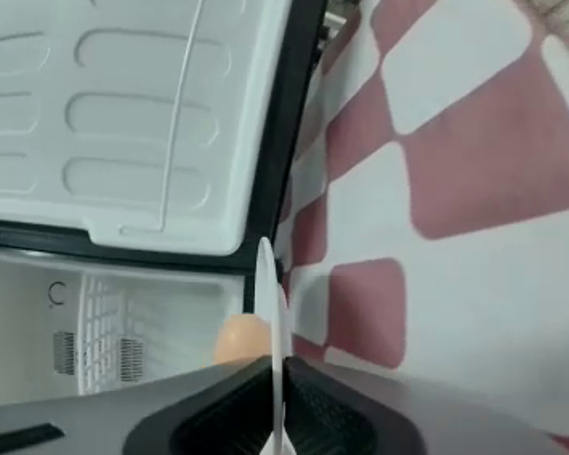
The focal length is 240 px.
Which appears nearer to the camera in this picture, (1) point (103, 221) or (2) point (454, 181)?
(2) point (454, 181)

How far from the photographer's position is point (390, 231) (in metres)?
0.138

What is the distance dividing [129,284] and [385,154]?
50.0cm

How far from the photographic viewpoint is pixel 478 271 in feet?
0.274

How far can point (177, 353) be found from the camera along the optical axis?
17.21 inches

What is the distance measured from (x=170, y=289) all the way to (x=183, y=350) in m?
0.130

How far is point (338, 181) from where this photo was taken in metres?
0.202

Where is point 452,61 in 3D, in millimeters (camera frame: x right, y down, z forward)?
(85, -86, 98)

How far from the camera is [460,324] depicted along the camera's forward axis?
0.281 feet

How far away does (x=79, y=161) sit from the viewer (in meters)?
0.191

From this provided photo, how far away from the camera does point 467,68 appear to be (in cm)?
9.0

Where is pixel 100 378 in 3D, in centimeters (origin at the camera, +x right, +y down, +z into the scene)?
(-30.5, 24.5, 29.9)

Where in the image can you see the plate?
[270,306]

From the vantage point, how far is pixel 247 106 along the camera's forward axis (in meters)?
0.209

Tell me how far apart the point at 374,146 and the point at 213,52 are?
17.1 cm

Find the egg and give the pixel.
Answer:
(239,340)

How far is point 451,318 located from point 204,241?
18.1cm

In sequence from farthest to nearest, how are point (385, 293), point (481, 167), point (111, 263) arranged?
1. point (111, 263)
2. point (385, 293)
3. point (481, 167)

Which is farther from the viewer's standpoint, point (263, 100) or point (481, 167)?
point (263, 100)
